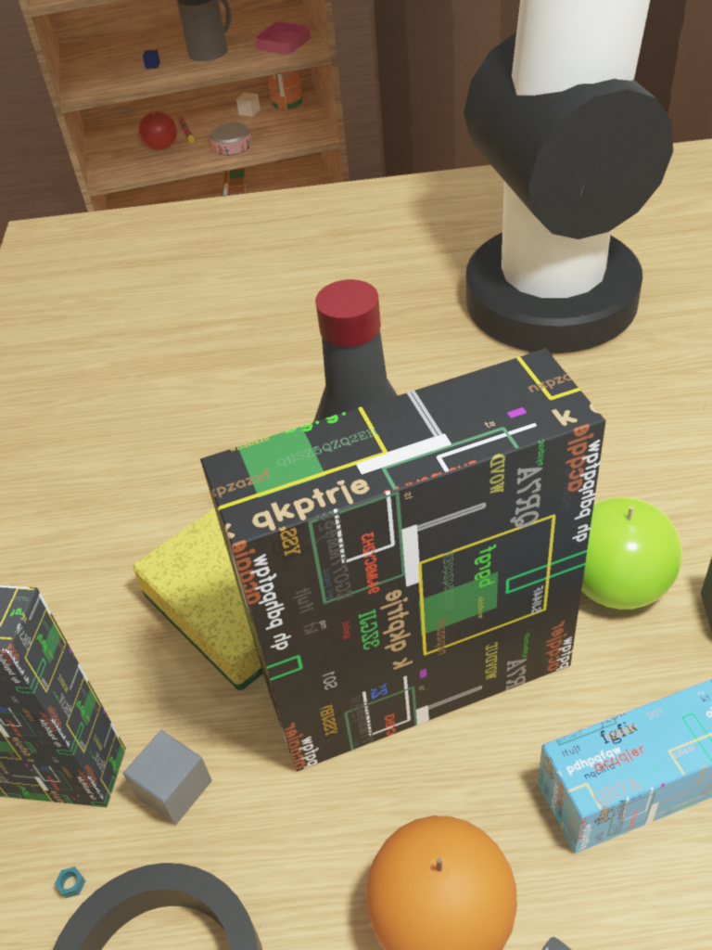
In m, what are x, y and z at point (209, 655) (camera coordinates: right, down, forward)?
(-0.089, 0.110, 0.580)

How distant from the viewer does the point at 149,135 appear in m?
2.012

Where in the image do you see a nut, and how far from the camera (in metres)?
(75, 887), 0.496 metres

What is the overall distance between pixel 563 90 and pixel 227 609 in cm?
40.3

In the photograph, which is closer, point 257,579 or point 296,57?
point 257,579

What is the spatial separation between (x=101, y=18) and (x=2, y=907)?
1971 mm

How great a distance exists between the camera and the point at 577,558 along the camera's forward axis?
0.488 metres

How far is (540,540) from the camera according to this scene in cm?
46.5

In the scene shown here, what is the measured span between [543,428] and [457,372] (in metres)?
0.341

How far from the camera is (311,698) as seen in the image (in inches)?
19.23

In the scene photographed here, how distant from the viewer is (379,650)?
0.481m

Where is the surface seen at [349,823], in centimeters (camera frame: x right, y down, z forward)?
(-0.4, 18.7, 51.4)

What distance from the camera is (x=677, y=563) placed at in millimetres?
560

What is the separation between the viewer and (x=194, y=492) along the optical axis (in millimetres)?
691

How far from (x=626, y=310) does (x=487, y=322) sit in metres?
0.109

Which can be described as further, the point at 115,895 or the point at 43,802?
the point at 43,802

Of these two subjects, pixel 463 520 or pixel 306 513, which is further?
pixel 463 520

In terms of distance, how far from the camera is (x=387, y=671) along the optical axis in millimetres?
497
